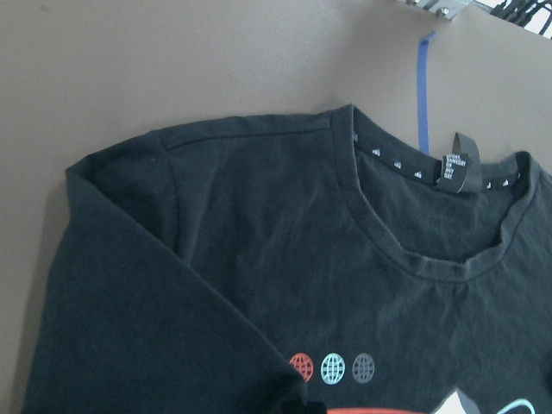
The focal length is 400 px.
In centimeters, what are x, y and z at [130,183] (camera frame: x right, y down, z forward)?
(-8.2, -1.5, 22.6)

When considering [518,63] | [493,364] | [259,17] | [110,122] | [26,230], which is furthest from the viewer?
[518,63]

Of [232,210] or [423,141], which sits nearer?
[232,210]

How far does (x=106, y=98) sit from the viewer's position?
9.36 inches

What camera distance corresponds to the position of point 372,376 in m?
0.268

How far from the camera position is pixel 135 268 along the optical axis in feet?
0.663

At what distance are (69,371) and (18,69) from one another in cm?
16.4

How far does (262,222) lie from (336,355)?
0.099 meters

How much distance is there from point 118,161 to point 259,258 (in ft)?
0.329

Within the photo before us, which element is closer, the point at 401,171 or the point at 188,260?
the point at 188,260

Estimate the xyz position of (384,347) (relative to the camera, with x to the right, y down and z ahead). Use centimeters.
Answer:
(7.4, 9.5, 27.6)

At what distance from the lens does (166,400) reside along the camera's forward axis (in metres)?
0.187

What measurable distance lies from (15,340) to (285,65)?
23.5cm

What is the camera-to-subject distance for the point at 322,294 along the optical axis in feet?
0.865

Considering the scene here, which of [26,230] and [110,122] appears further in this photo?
[110,122]

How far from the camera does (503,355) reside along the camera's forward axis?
1.034 ft

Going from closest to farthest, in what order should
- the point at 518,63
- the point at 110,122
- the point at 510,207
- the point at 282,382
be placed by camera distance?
the point at 282,382, the point at 110,122, the point at 510,207, the point at 518,63

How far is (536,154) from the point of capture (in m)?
0.380

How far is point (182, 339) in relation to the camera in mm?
194

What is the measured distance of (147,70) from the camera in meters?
0.250

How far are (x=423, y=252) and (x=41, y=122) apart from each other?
0.875 ft

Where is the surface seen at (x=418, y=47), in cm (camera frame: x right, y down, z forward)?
(12.2, -13.8, 34.3)

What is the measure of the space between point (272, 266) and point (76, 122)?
0.470ft
